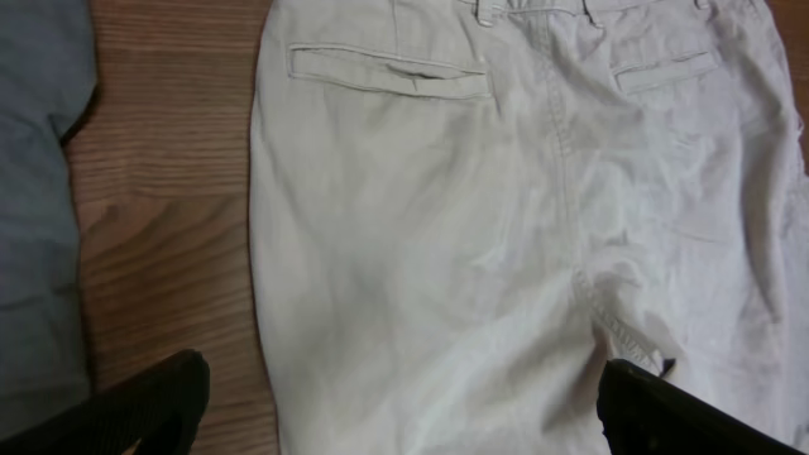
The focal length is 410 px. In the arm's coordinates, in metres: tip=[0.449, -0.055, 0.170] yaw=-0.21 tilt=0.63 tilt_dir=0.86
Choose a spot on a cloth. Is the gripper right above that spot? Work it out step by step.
Cloth: pixel (526, 164)
Going straight down, the gripper lands at: (313, 303)
Error right in the picture: about 0.161 m
Error up in the picture: about 0.104 m
Picture right, in the arm's axes = (cos(yaw), sin(yaw)) = (cos(-0.21), sin(-0.21)) = (0.978, -0.208)
Picture up, in the arm's axes = (-sin(yaw), cos(yaw)) = (0.208, 0.978)
Move = error right * picture right + error up * picture up = 0.161 * (0.978, -0.208) + 0.104 * (0.208, 0.978) = (0.179, 0.068) m
Target = tip + move = (0.449, -0.055) + (0.179, 0.068) = (0.628, 0.013) m
Length of the move = sqrt(0.179^2 + 0.068^2) = 0.191 m
Lined up (within 0.02 m)? 0.191 >= 0.02, so no
